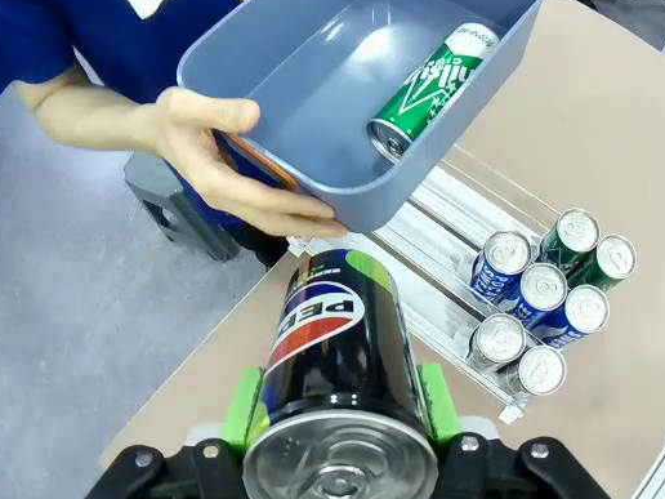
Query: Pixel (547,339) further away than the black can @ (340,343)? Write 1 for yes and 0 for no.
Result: 1
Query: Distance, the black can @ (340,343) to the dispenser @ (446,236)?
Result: Around 525 millimeters.
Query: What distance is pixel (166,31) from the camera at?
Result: Somewhere near 413 millimeters.
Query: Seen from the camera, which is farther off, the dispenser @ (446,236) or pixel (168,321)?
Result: Pixel (168,321) is further.
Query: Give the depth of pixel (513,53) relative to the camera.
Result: Estimated at 335 millimeters.
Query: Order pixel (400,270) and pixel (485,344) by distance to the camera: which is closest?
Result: Pixel (485,344) sits closer.
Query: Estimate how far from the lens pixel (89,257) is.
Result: 1734 millimeters.
